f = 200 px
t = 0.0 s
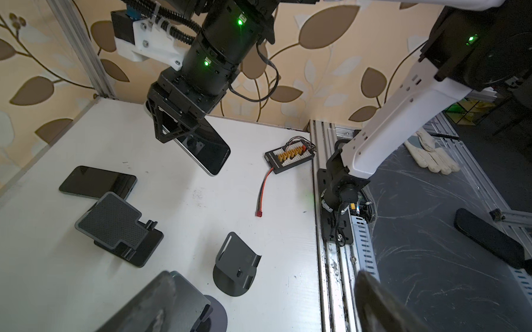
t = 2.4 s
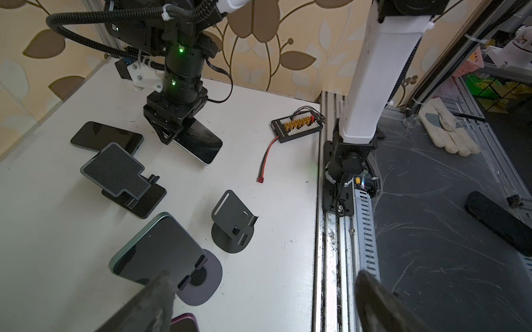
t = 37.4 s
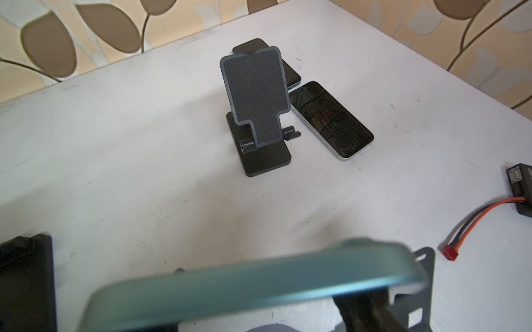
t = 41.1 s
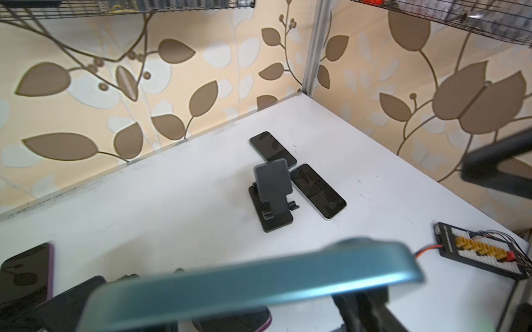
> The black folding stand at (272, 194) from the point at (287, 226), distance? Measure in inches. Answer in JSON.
{"result_in": 3.6}
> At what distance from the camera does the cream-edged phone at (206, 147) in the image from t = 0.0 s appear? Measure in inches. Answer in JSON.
{"result_in": 12.8}
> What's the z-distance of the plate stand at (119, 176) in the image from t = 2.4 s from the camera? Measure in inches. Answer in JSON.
{"result_in": 13.6}
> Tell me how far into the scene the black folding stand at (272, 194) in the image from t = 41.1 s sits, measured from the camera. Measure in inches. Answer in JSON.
{"result_in": 15.0}
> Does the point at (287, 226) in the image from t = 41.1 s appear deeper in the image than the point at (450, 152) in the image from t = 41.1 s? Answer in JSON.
{"result": false}
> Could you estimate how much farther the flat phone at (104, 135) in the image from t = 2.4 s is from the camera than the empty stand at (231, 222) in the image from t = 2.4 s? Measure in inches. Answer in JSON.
{"result_in": 5.3}
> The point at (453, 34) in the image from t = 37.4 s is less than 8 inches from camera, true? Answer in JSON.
{"result": false}
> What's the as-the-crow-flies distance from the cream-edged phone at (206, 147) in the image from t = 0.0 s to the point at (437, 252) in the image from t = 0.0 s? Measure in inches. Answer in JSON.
{"result_in": 22.3}
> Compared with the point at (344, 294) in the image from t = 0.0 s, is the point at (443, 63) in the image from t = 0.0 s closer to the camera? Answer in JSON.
{"result": true}
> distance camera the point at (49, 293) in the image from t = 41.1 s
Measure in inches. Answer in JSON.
{"result_in": 12.9}
